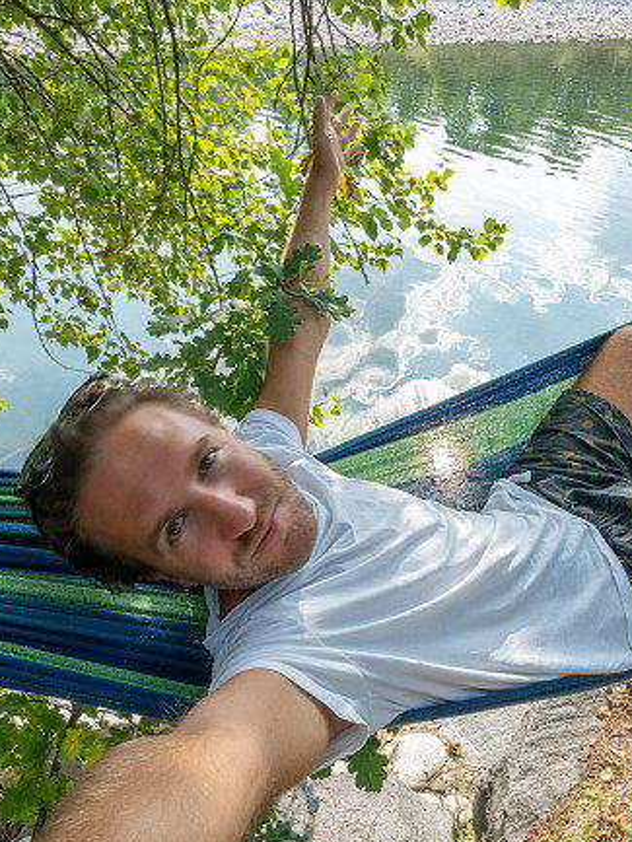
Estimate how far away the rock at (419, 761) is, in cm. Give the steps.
Endpoints: (390, 760), (447, 760)
Real size ≈ 23.3 cm
Apparent size = 447 − 390 = 57 px
Focal length ≈ 810 px
Distance = focal length × real size ÷ apparent size = 810 × 23.3 ÷ 57 = 331.1 cm
